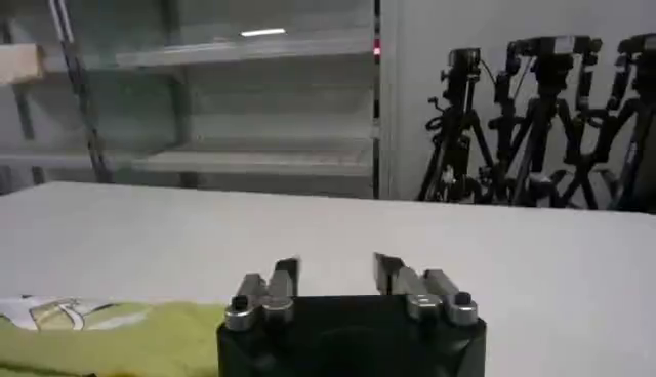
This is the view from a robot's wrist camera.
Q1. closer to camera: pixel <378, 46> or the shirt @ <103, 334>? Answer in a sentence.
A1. Comparing how far pixel <378, 46> and the shirt @ <103, 334> are from the camera, the nearer is the shirt @ <103, 334>.

